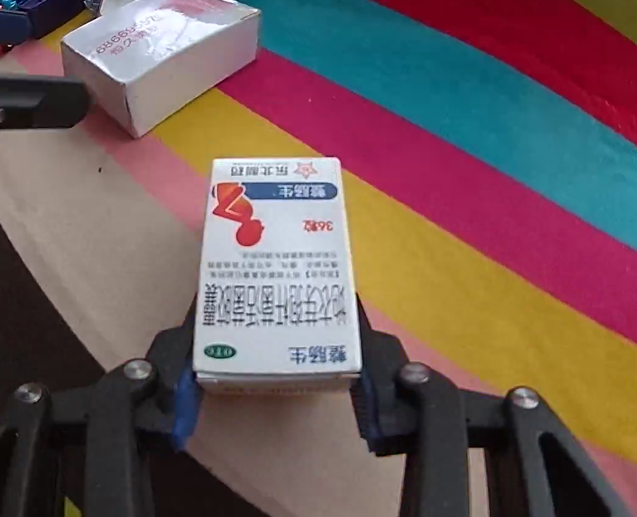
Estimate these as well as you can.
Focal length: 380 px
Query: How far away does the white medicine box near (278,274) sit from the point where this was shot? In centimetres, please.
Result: about 9.4 centimetres
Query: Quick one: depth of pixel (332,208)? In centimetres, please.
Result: about 10.2 centimetres
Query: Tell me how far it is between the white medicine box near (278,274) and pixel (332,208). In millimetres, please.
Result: about 24 millimetres
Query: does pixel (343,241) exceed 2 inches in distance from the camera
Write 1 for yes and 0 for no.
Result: 1
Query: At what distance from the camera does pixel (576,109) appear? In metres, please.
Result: about 0.152 metres
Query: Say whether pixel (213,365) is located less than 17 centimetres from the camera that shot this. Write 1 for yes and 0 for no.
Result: 1
